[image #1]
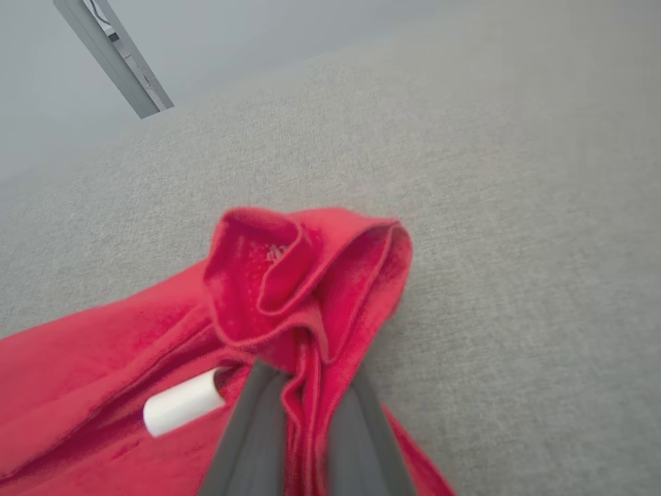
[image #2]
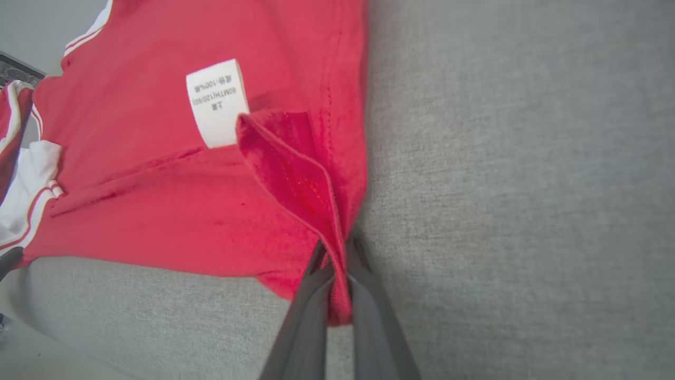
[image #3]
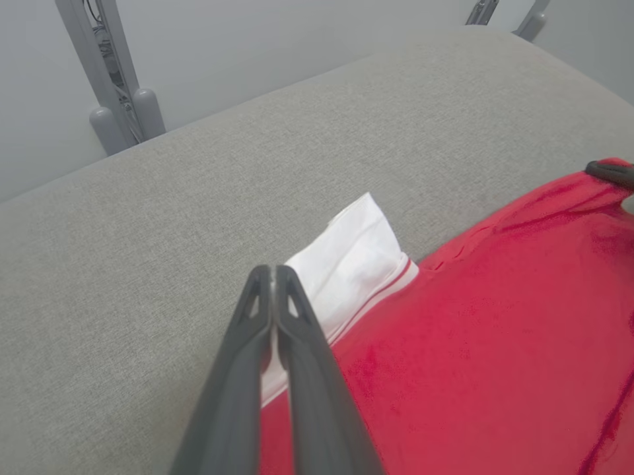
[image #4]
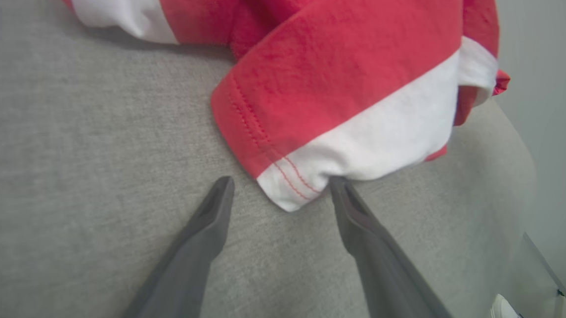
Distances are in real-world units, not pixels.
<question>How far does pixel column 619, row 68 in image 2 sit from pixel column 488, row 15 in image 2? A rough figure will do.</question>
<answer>2 inches</answer>
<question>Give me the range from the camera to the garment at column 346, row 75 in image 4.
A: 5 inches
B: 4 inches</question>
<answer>B: 4 inches</answer>
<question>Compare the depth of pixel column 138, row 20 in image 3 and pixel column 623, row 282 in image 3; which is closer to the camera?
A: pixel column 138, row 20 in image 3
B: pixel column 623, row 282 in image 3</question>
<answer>B: pixel column 623, row 282 in image 3</answer>
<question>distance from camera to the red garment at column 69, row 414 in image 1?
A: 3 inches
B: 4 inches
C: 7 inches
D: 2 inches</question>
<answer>B: 4 inches</answer>
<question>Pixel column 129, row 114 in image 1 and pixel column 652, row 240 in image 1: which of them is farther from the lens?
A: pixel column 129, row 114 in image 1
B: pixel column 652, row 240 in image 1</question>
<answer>A: pixel column 129, row 114 in image 1</answer>
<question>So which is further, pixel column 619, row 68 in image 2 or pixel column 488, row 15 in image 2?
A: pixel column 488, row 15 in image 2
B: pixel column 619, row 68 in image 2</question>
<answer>A: pixel column 488, row 15 in image 2</answer>
